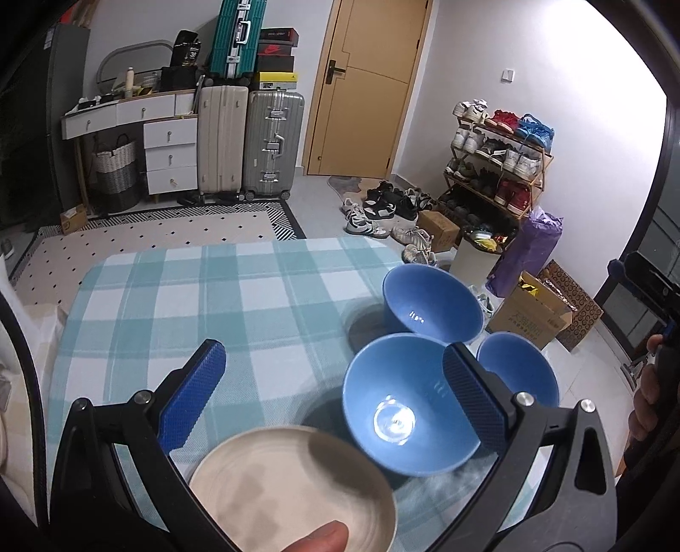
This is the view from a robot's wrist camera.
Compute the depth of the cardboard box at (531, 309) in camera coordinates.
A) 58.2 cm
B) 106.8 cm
B
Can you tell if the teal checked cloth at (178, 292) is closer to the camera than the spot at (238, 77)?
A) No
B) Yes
B
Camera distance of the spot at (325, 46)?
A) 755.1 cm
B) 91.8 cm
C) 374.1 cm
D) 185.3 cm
D
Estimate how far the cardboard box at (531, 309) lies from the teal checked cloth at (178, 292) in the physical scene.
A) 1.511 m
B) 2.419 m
A
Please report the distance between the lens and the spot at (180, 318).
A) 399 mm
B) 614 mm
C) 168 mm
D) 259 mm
A
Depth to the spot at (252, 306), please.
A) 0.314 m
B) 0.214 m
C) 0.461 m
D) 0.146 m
C
